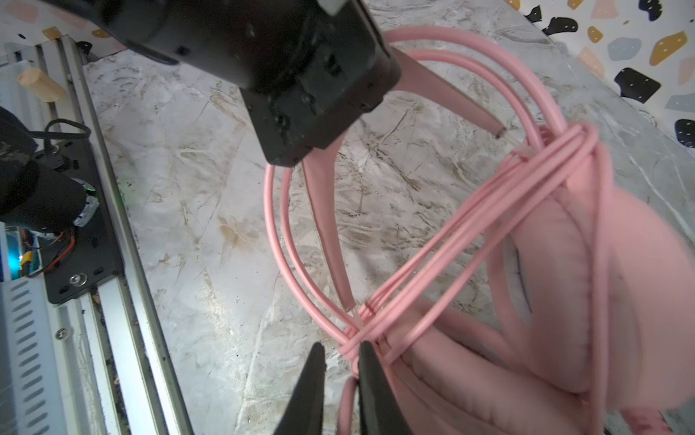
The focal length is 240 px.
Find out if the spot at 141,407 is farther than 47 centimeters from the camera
No

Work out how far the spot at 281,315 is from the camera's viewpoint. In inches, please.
10.5

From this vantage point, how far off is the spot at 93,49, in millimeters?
432

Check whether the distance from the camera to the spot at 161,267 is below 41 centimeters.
Yes

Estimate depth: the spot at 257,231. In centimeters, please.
29.8

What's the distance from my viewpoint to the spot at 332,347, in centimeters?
25.6

